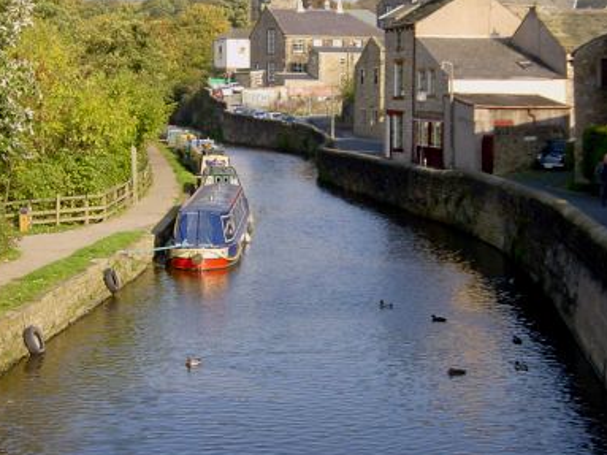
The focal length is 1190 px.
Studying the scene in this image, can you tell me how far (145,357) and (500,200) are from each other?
21642mm

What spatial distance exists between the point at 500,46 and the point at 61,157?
1061 inches

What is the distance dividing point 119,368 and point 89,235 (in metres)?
14.6

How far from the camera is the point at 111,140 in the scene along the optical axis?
51.8 m

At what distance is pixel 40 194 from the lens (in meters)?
44.9

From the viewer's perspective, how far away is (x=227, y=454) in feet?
71.7

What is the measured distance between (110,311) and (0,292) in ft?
15.4

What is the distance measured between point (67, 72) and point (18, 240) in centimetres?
1460

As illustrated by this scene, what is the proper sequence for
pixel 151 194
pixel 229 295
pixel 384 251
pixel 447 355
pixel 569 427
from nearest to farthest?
pixel 569 427, pixel 447 355, pixel 229 295, pixel 384 251, pixel 151 194

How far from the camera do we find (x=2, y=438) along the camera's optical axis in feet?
74.0

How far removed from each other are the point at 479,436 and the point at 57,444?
8003 mm

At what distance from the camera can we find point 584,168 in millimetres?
47374

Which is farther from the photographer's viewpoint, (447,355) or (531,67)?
(531,67)

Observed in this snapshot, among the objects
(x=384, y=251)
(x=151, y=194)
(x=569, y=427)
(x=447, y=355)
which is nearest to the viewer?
(x=569, y=427)

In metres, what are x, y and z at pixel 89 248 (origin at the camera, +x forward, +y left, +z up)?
(38.07, 6.84, -0.66)

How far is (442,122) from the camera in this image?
200 feet

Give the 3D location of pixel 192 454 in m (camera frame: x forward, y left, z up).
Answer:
(21.87, 2.03, -4.14)

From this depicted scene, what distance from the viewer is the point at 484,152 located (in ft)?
184

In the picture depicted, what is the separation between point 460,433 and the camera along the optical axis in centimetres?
2320

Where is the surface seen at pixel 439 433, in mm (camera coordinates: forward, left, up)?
(23204, -2647, -3999)

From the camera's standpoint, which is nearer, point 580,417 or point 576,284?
point 580,417

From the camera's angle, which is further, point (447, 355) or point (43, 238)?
point (43, 238)

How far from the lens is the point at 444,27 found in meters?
66.4
